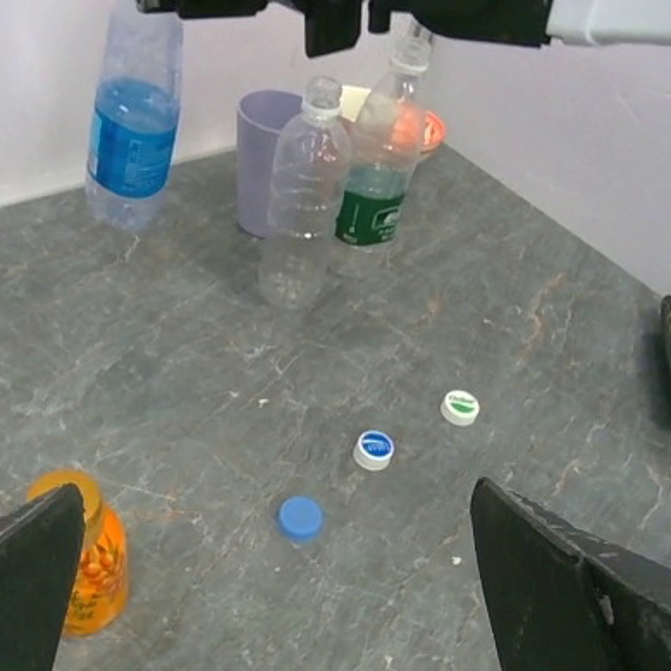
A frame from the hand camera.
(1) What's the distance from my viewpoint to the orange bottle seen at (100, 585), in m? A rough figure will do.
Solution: 0.39 metres
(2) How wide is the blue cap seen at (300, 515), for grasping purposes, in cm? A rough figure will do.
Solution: 3 centimetres
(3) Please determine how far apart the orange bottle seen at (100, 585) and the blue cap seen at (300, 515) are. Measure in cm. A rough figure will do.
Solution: 16 centimetres
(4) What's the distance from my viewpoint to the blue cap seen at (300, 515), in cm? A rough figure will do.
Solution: 50 centimetres
